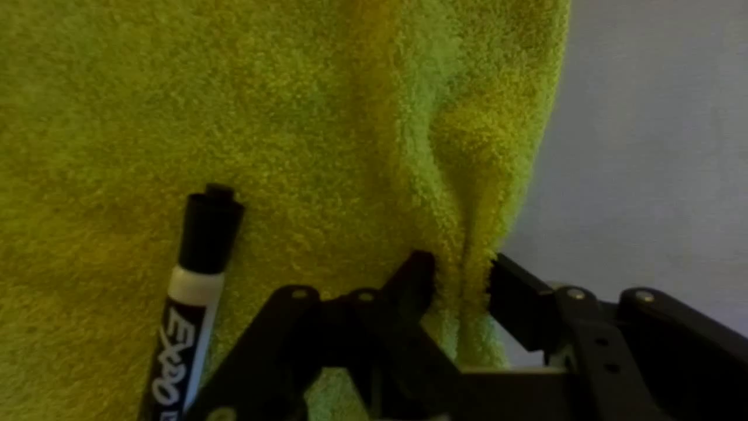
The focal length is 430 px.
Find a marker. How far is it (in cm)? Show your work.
Position in the image: (214, 212)
Endpoints: (166, 299), (215, 310)
Size in the image = sqrt((215 - 166)^2 + (310 - 299)^2) = 50 px
Actual size ≈ 1.7 cm
Depth = focal length * actual size / size in the image = 430 * 1.7 / 50 = 14.6 cm
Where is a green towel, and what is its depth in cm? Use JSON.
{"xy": [359, 109], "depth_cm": 14.9}
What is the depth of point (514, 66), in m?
0.147
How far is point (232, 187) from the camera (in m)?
0.150
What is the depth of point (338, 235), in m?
0.157
